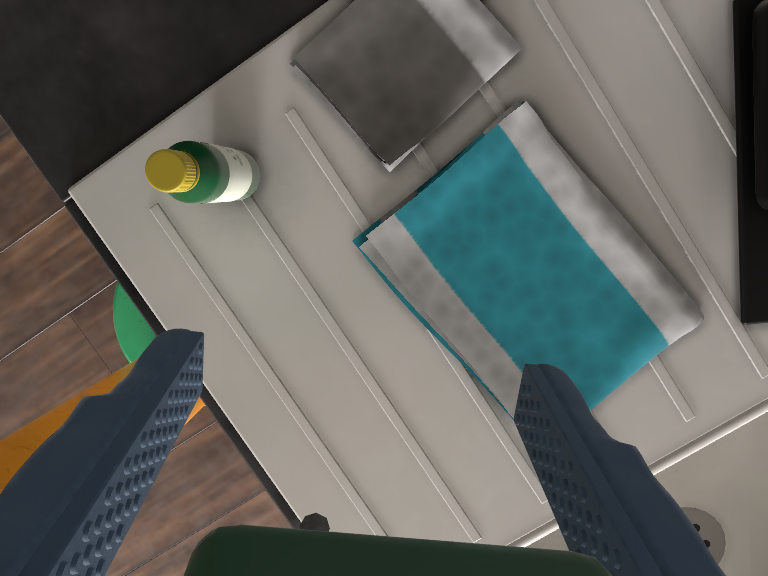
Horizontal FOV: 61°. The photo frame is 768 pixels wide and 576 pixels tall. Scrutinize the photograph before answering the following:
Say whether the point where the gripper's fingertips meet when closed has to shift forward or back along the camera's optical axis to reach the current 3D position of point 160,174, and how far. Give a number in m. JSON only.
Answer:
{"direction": "forward", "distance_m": 0.165}

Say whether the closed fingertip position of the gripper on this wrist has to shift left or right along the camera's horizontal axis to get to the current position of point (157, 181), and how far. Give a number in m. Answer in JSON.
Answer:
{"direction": "left", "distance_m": 0.111}

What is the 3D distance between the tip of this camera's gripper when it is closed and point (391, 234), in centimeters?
29.3

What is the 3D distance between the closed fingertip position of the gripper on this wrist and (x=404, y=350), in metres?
0.306

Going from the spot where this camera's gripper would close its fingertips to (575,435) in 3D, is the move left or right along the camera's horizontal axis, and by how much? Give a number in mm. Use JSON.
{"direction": "right", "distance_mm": 45}

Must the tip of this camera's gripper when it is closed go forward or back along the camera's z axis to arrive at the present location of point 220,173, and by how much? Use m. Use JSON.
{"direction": "forward", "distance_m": 0.200}

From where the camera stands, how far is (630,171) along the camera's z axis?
44.3cm

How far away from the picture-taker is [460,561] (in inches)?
1.82

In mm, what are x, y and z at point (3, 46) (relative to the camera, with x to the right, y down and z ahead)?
(-271, -172, 462)

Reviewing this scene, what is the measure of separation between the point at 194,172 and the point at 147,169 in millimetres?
24

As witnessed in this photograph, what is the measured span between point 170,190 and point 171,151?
20mm

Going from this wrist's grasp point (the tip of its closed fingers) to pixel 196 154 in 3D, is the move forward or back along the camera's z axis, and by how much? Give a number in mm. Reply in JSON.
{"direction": "forward", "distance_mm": 186}

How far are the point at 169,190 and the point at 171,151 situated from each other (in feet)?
0.065

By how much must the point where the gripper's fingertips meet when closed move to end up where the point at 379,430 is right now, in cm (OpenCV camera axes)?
(0.2, 8.3, 31.5)

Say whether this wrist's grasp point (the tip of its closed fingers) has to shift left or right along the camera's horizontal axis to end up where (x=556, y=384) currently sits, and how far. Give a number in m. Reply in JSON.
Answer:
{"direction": "right", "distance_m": 0.046}

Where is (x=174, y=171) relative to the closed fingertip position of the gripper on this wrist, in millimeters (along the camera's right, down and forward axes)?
(-102, -82, 164)

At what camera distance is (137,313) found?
1227mm

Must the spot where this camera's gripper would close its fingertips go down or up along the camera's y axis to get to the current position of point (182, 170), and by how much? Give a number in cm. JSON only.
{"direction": "up", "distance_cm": 8.3}

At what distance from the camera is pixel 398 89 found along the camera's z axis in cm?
44.0

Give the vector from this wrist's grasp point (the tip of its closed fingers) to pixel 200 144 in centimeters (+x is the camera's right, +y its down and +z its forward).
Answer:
(-9.7, -10.3, 19.5)
